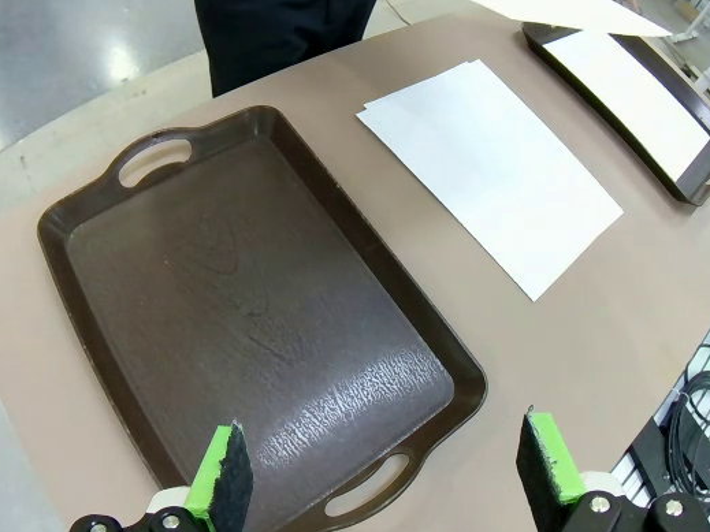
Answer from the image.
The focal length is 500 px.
Pixel (567,364) appears at a camera distance of 48.0 cm.
Between pixel (675,7) and pixel (78,297), the lens is nearest to pixel (78,297).
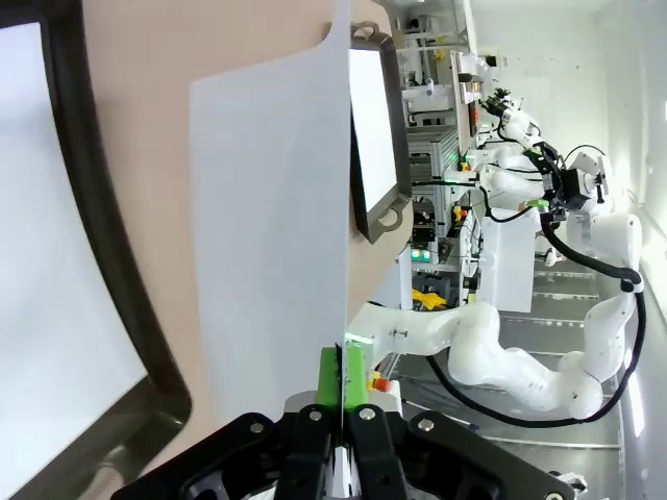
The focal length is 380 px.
Pixel (218,59) appears at a camera distance of 34.8 cm.
Between pixel (158,440) and pixel (503,238), the lens is nearest to pixel (158,440).
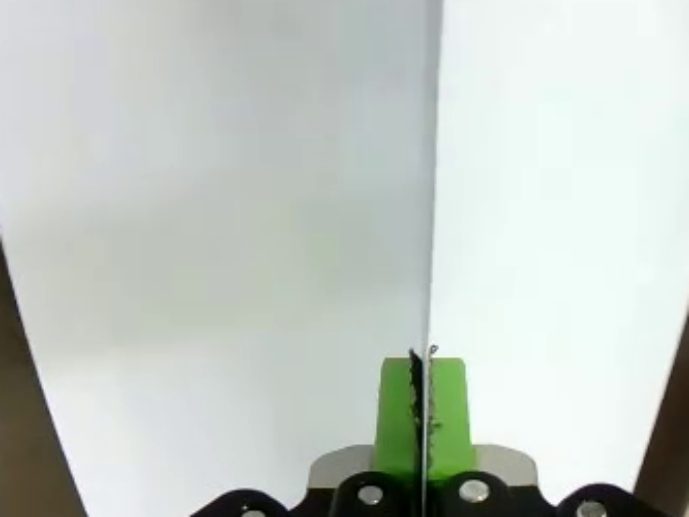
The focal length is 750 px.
Pixel (342,19) appears at a camera distance of 17.1 cm.
Between pixel (421,458) and pixel (121,443), the lens is nearest to pixel (421,458).
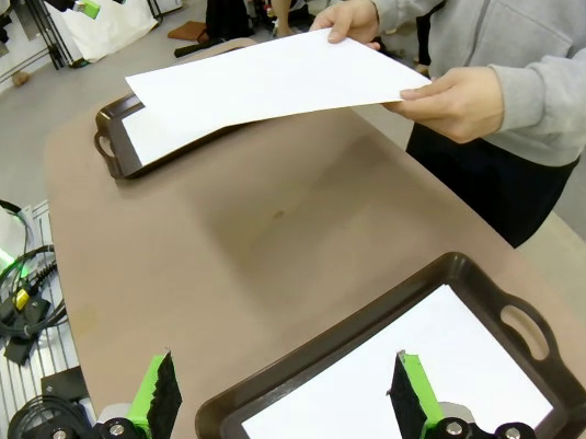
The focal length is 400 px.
Pixel (514,104) appears at a camera distance of 36.4 cm.
Between pixel (133,62) and pixel (554,239), the lens is nearest to pixel (554,239).
